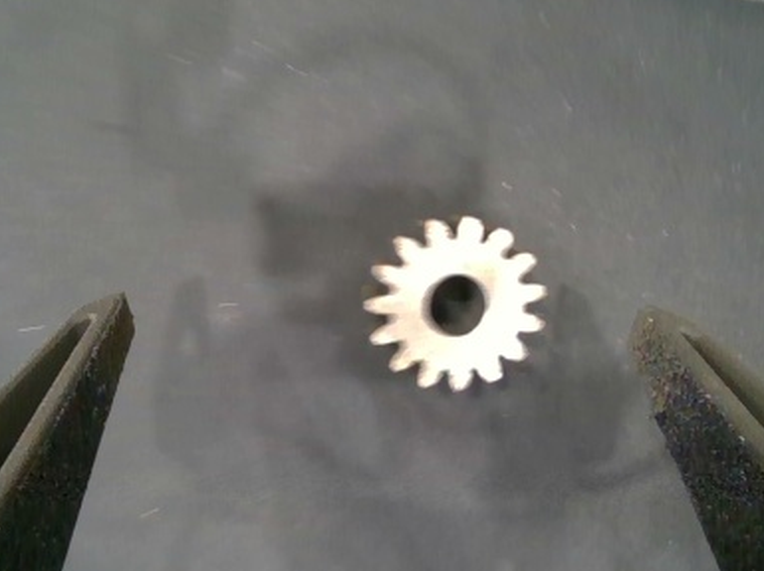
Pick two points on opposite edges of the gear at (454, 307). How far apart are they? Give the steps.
Real size ≈ 3.9 cm
Opposite edges: (450, 383), (460, 223)
Size in pixels = √((460 - 450)² + (383 - 223)²) = 160 px
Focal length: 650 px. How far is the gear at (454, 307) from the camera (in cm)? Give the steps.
Distance from the camera = focal length × real size / size in pixels = 650 × 3.9 / 160 = 15.8 cm
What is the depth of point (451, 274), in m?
0.157
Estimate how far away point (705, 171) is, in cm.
17.1
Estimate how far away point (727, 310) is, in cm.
17.9
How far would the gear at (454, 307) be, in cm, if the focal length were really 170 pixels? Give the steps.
Distance from the camera = focal length × real size / size in pixels = 170 × 3.9 / 160 = 4.1 cm
